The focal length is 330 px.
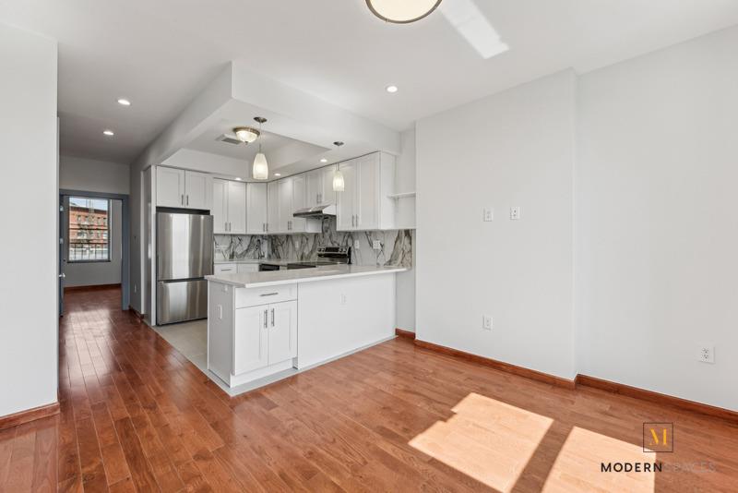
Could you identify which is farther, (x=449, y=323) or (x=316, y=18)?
(x=449, y=323)

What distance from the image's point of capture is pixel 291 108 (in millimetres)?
2980

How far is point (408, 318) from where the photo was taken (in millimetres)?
4152

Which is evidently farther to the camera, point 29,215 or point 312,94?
point 312,94

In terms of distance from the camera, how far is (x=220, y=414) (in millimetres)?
2266

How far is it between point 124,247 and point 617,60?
7.23m

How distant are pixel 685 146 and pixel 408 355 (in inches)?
114

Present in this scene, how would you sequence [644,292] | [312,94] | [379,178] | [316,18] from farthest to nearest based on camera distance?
[379,178] > [312,94] > [644,292] > [316,18]

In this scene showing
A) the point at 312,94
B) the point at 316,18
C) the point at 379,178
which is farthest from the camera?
the point at 379,178

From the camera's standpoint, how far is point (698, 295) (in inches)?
92.0

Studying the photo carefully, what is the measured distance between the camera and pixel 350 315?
3.57 meters

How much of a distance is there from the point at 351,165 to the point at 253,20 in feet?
7.64

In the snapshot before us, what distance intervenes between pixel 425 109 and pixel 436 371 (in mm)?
2693

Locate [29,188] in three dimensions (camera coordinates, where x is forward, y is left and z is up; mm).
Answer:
(2213, 2292, 389)

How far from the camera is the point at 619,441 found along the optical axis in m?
1.99

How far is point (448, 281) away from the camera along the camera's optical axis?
356 cm

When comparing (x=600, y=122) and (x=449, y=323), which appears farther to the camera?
(x=449, y=323)

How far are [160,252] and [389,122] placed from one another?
3.70 meters

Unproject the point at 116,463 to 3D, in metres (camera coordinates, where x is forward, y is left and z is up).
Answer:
(1.76, 1.35, -1.17)

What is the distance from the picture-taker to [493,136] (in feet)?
10.5

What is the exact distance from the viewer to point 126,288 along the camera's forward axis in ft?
19.3

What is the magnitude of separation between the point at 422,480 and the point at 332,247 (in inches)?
144

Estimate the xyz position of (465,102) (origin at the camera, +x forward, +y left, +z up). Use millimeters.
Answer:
(3383, -994, 1479)
